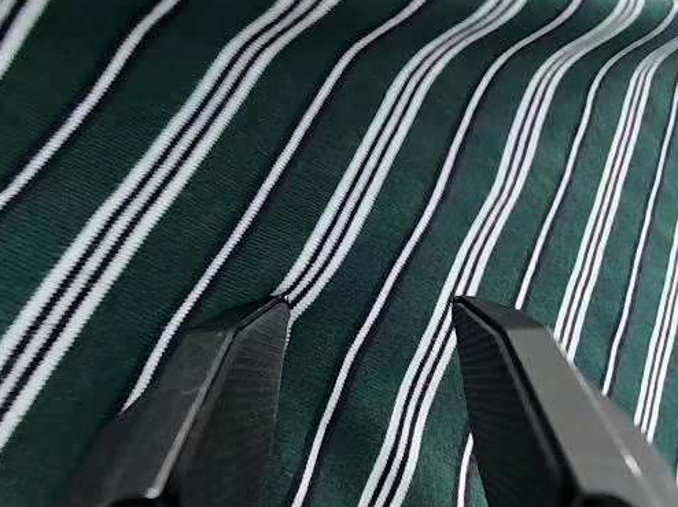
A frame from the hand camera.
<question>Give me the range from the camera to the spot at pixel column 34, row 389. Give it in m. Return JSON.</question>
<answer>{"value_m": 0.09}</answer>
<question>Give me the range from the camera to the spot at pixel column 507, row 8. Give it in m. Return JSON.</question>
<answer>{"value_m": 0.14}</answer>
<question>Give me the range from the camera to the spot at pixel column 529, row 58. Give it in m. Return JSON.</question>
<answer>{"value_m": 0.15}</answer>
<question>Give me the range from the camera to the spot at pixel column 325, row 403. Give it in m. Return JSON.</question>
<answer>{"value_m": 0.11}</answer>
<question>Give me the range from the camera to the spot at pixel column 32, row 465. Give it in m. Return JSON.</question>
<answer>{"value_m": 0.09}</answer>
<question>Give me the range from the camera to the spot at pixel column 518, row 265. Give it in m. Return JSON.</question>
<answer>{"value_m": 0.14}</answer>
